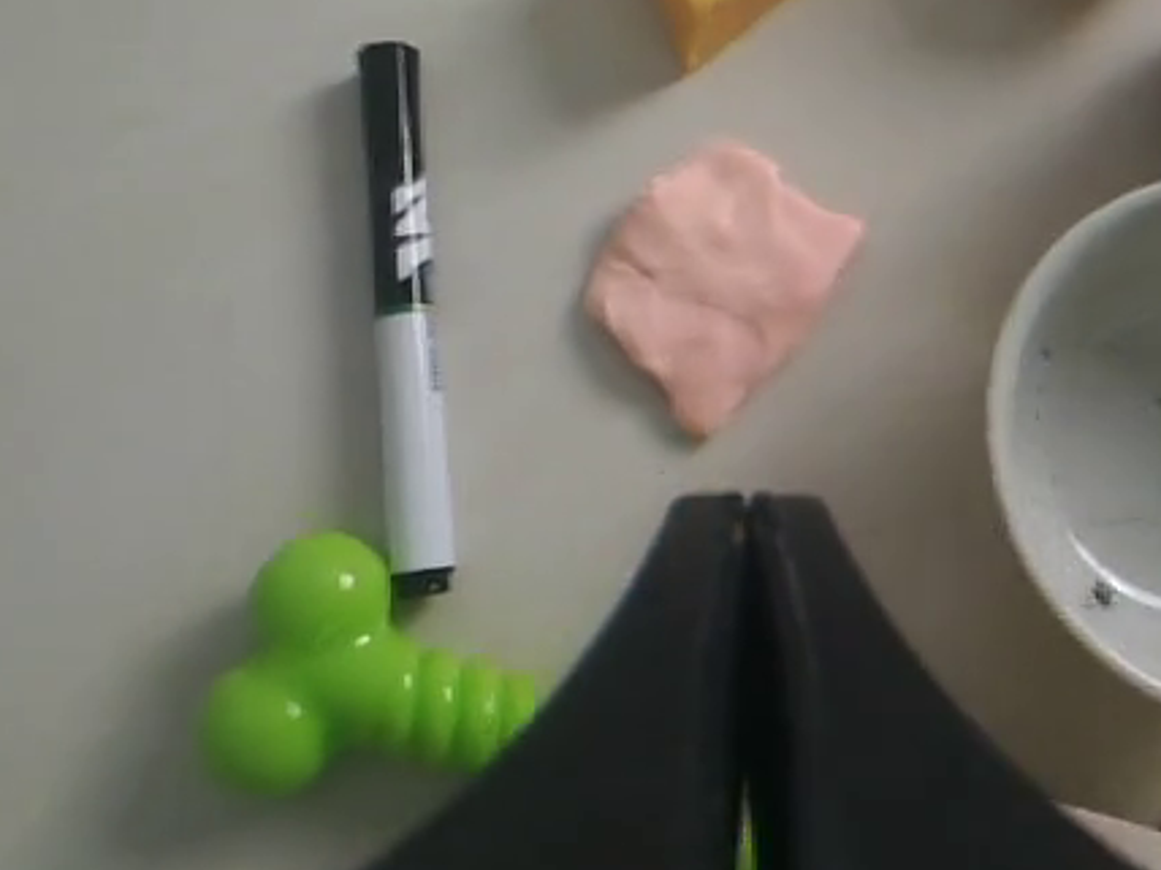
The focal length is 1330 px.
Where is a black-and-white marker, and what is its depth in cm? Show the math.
Pixel: (410, 394)
Edges: (388, 46), (425, 595)
Size in the image = sqrt((425 - 388)**2 + (595 - 46)**2) = 550 px
True size ~ 14.4 cm
Distance from the camera = focal length * true size / size in the image = 1330 * 14.4 / 550 = 34.8 cm
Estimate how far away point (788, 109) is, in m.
0.381
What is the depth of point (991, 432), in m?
0.308
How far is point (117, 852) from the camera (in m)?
0.312
